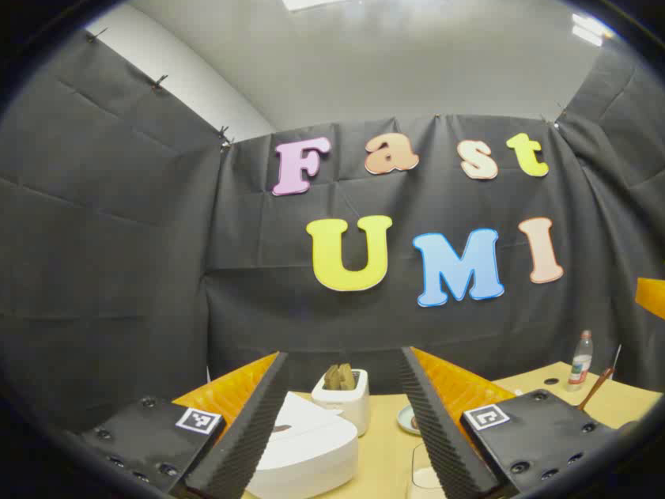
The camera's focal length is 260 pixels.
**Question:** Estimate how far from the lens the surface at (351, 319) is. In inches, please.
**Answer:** Around 37.9 inches.

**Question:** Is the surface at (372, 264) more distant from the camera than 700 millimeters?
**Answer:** Yep.

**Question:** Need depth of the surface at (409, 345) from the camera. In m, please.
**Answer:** Around 0.880 meters.

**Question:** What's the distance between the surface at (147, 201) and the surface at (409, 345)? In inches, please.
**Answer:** Around 49.5 inches.

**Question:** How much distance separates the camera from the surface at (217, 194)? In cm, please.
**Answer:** Around 129.4 centimeters.

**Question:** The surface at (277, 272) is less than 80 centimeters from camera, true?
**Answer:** Nope.

